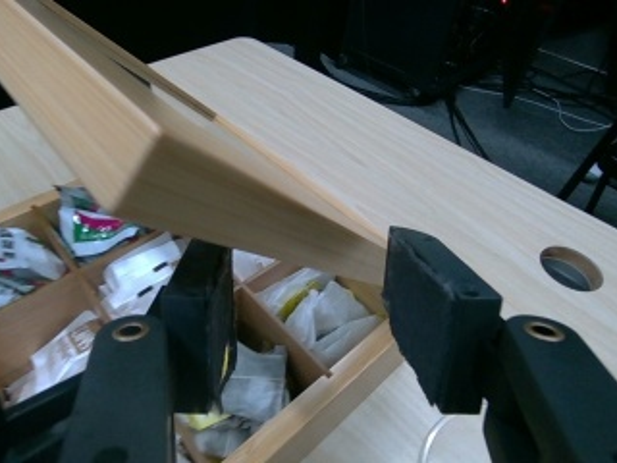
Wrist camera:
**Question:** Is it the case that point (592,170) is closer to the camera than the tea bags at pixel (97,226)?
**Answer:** No

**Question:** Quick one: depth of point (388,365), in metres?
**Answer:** 0.264m or so.

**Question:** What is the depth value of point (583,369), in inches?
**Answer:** I'd say 2.4in.

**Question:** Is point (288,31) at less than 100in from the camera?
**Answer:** Yes

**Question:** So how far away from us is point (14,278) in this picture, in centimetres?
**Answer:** The camera is 22.8cm from point (14,278).

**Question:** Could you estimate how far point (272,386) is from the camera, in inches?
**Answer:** Roughly 8.5in from the viewpoint.

